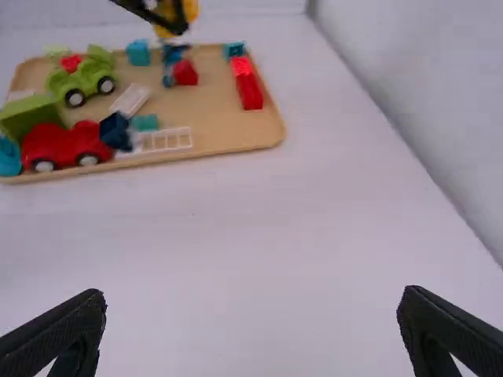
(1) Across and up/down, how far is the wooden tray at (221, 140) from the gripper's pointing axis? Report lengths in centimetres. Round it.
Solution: Left: 5 cm, then down: 5 cm.
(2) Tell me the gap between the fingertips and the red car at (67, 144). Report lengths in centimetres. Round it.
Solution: 36 cm.
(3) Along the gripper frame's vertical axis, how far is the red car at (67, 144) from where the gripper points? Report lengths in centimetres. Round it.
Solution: Down: 3 cm.
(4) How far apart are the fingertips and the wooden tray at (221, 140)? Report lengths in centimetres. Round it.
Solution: 35 cm.
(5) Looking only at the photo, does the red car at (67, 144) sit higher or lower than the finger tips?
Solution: Higher.
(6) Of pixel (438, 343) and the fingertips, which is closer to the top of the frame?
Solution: The fingertips.
